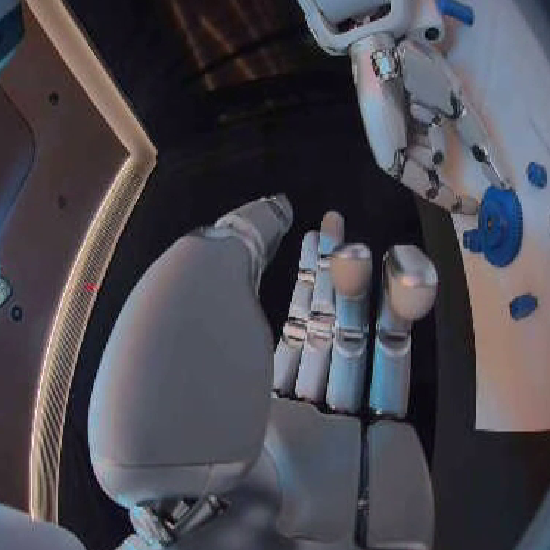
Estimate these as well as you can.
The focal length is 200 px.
Depth comparison of the spot at pixel (x=244, y=103) and the spot at pixel (x=121, y=176): the farther is the spot at pixel (x=244, y=103).
Depth comparison of the spot at pixel (x=117, y=106) and the spot at pixel (x=161, y=121): the farther is the spot at pixel (x=161, y=121).
Depth comparison of the spot at pixel (x=165, y=148) and the spot at pixel (x=133, y=124): the farther is the spot at pixel (x=165, y=148).
From the lens, the spot at pixel (x=161, y=80) is about 1101 millimeters away.
The distance from the spot at pixel (x=161, y=121) to the spot at pixel (x=165, y=148) is 181 millimeters.
